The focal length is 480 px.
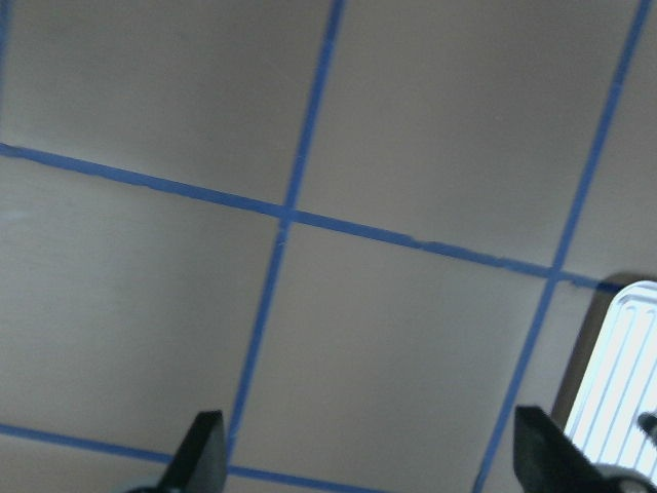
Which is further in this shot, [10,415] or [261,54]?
[10,415]

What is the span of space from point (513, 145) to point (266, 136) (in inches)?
7.98

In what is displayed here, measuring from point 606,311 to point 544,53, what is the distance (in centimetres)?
23.3

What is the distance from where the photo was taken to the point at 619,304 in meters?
0.429

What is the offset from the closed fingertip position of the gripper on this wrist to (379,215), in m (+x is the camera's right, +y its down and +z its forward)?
(0.029, -0.084, 0.239)

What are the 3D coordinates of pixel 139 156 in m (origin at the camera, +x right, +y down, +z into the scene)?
(-0.151, -0.071, 0.376)

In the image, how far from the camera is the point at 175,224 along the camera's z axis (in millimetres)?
389

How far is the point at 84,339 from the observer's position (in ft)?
1.327

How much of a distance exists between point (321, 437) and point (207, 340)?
0.138m

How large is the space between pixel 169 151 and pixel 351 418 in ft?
0.922

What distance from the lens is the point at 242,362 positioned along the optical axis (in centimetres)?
41.8

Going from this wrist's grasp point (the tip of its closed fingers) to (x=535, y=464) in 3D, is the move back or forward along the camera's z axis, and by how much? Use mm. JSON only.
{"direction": "back", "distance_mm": 31}

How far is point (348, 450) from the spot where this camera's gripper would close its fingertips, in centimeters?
31.3

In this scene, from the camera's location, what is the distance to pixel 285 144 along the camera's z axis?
15.03 inches

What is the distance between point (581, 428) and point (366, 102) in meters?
0.364

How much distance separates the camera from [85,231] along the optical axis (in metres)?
0.386

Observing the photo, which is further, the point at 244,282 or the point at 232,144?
the point at 244,282

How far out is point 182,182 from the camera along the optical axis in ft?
1.255

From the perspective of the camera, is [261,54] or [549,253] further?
[549,253]

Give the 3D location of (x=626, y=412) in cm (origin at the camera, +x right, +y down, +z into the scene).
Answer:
(28.2, 15.8, 45.3)

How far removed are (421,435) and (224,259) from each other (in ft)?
0.803

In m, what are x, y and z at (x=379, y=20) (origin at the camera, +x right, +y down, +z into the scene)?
(0.037, -0.174, 0.367)

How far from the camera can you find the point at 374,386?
0.432 metres

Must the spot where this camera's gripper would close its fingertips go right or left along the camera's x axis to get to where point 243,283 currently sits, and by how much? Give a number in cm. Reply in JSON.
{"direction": "left", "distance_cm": 8.5}

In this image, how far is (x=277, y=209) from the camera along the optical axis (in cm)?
39.2
